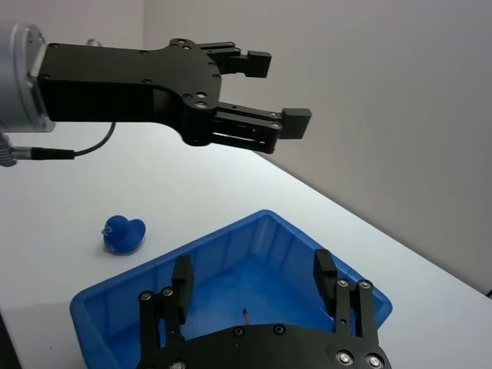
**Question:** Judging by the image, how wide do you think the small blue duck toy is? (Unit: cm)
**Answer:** 4.8 centimeters

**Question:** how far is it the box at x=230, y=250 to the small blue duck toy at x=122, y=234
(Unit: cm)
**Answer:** 13.4 centimeters

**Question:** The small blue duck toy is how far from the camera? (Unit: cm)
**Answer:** 36.8 centimeters

